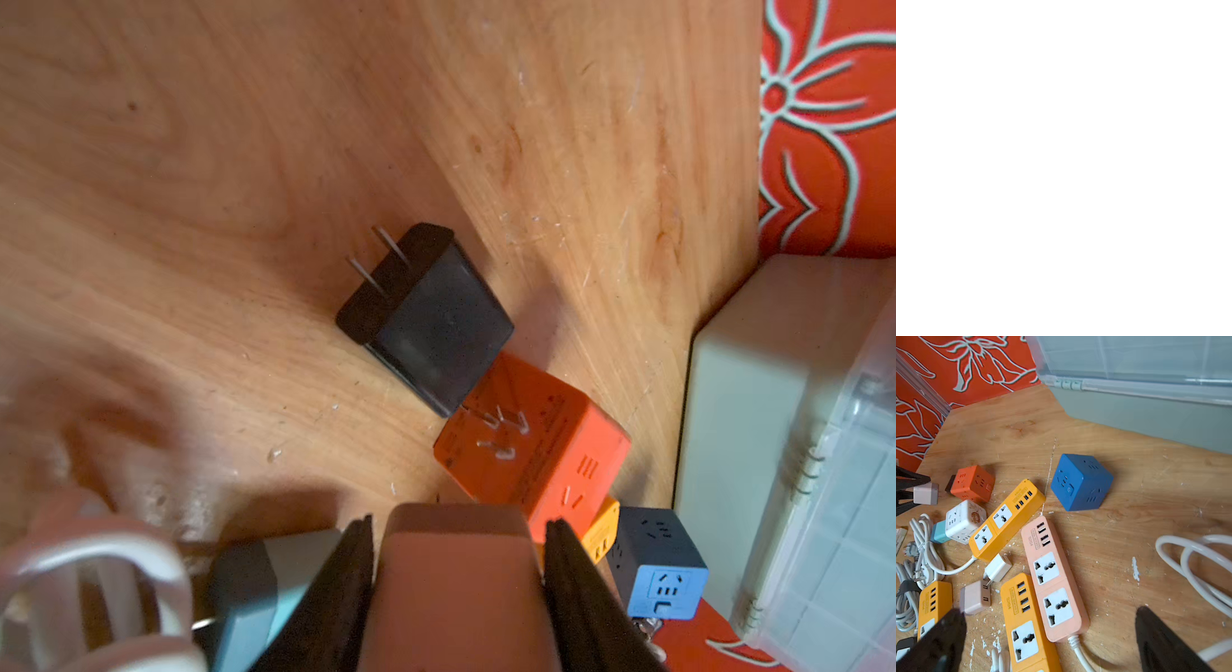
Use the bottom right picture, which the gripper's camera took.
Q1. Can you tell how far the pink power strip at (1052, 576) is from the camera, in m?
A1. about 0.281 m

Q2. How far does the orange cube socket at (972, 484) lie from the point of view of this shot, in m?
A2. about 0.412 m

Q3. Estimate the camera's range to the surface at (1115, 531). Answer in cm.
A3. about 30.5 cm

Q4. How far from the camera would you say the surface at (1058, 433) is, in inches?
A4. about 17.7 in

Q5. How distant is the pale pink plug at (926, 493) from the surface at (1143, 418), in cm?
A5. about 43.7 cm

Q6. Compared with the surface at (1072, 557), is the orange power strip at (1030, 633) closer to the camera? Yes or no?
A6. yes

